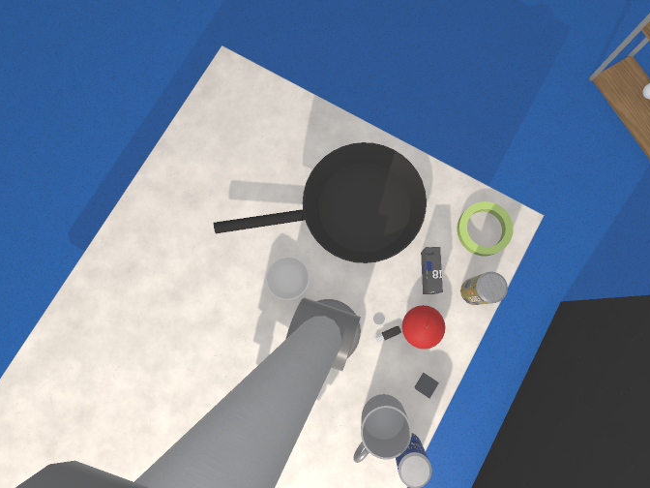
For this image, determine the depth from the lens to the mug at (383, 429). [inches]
32.5 inches.
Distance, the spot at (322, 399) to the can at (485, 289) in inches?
14.6 inches.
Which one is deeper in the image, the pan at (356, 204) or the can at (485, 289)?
The pan.
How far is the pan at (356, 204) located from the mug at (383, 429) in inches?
17.1 inches.
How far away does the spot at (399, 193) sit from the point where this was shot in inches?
35.2 inches.
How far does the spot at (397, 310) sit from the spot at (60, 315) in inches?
25.8 inches.
